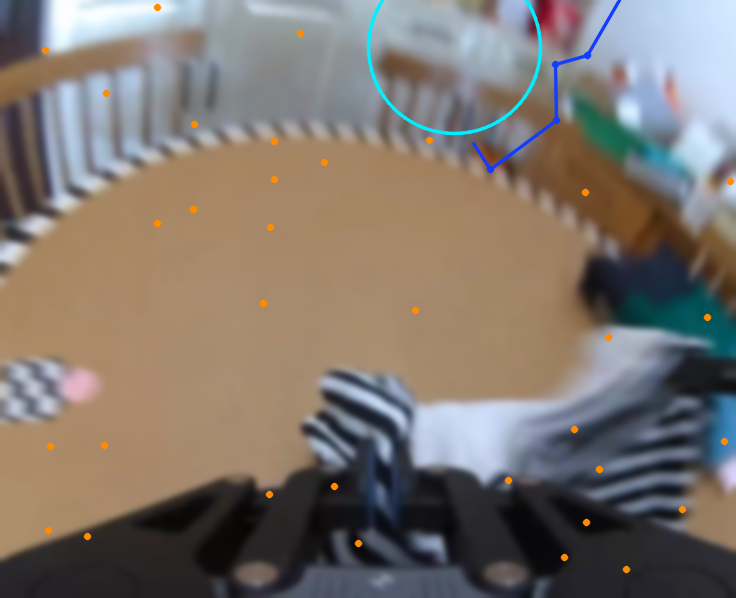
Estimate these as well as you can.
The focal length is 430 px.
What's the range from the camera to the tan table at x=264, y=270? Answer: approx. 32.0 centimeters
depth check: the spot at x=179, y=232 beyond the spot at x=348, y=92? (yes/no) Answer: no
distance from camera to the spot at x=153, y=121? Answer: approx. 101.2 centimeters
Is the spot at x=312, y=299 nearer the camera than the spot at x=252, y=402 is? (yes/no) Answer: no
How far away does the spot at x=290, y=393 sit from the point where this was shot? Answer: approx. 24.6 centimeters
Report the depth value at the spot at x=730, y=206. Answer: approx. 64.3 centimeters
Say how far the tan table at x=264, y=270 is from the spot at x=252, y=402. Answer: approx. 11.9 centimeters
